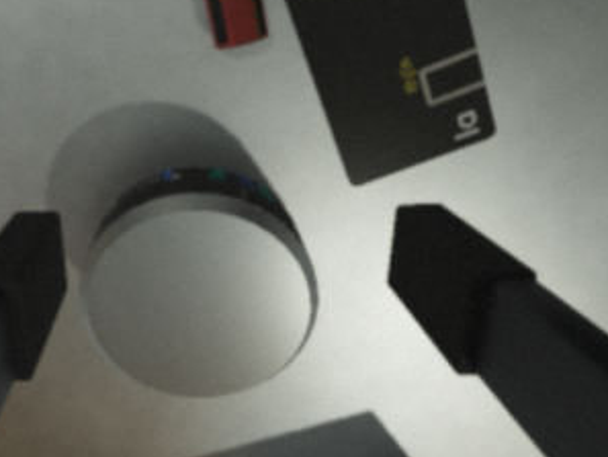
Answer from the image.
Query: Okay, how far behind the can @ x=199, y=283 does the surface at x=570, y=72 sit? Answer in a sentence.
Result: The surface at x=570, y=72 is farther by 3.1 cm.
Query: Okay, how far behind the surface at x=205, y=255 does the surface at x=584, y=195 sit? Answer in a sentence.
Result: The surface at x=584, y=195 is farther by 6.0 cm.
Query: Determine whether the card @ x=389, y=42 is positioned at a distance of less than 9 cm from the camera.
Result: No
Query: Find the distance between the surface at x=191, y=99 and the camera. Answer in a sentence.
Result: That's 16.5 cm.
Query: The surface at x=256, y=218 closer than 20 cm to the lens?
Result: Yes
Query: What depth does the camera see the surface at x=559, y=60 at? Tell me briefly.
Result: 18.8 cm from the camera.
